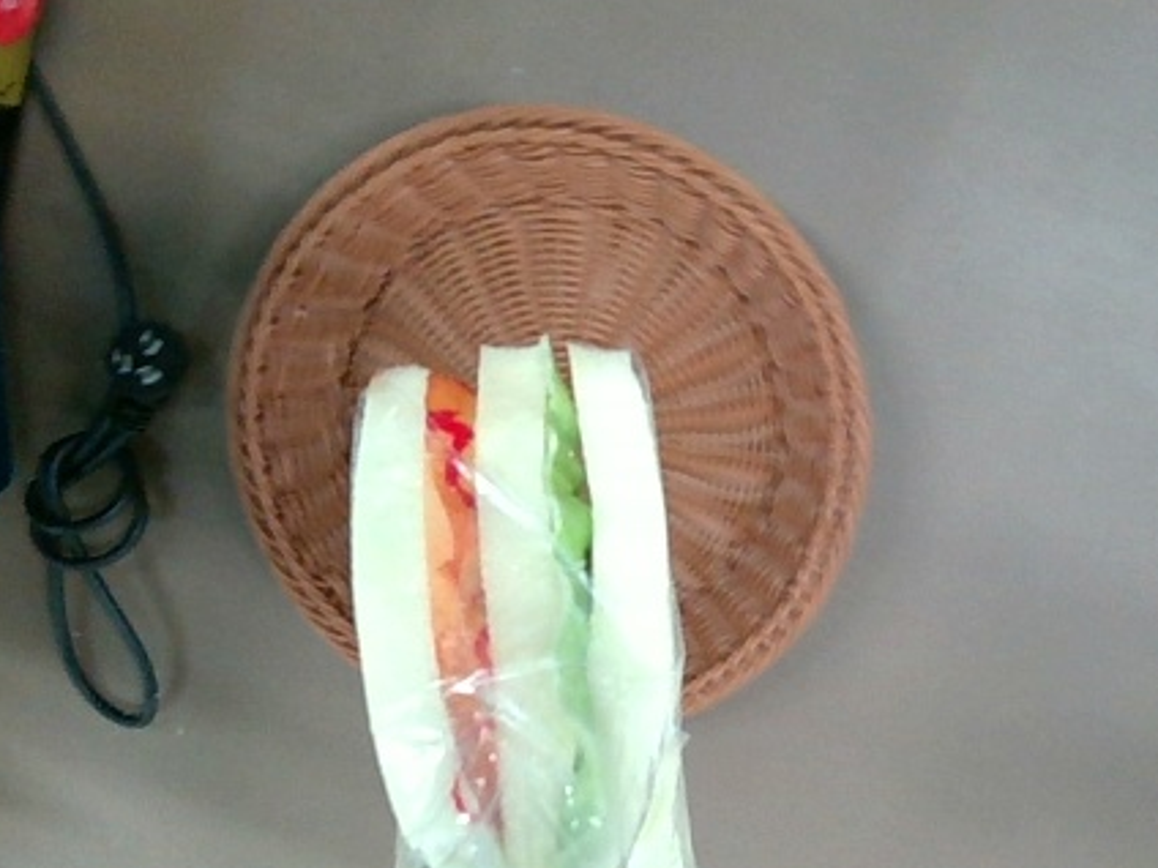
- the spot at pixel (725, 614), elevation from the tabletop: 33 mm
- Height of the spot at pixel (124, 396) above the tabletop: 25 mm
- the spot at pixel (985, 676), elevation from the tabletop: 0 mm
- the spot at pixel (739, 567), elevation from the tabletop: 23 mm
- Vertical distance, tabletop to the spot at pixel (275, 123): 0 mm
